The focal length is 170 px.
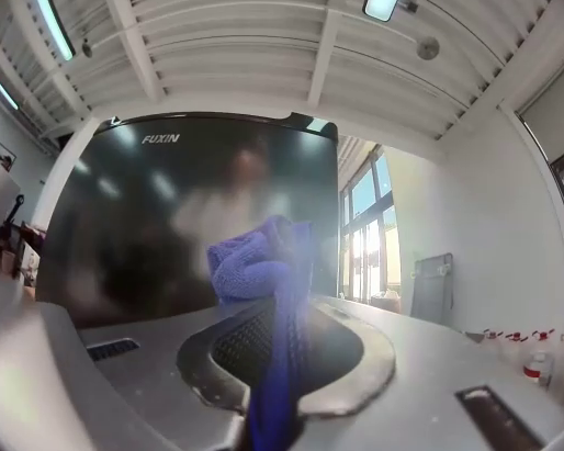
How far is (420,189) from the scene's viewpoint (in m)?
2.116

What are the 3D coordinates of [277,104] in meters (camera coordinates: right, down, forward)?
(-0.068, -1.318, 1.552)

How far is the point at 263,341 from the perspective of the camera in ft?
0.279

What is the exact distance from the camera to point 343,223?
5747 millimetres

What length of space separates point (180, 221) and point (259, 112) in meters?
1.864

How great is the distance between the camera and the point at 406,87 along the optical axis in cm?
114.8

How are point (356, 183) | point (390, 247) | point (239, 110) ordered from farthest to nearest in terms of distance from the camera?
point (356, 183)
point (390, 247)
point (239, 110)

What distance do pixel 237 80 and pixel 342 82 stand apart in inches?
45.25

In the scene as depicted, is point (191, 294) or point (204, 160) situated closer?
point (191, 294)

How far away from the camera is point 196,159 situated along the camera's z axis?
14.8cm

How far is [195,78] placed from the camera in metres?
1.377

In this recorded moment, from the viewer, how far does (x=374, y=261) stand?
384.2cm

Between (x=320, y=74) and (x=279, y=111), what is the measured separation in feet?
1.922

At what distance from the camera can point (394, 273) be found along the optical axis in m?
3.028

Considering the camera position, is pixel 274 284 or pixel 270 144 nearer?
pixel 274 284

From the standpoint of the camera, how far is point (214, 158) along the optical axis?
0.150 meters

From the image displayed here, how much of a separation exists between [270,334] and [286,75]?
2.032 meters

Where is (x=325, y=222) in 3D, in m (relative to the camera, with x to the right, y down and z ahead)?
(0.038, -0.003, 0.143)

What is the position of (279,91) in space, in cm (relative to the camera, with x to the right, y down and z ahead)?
(-4.7, -149.6, 152.9)

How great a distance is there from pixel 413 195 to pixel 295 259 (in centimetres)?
313.8

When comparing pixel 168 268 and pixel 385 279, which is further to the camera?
pixel 385 279

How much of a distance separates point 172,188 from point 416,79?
2.243 meters

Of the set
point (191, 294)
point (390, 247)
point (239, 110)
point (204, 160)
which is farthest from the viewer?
point (390, 247)
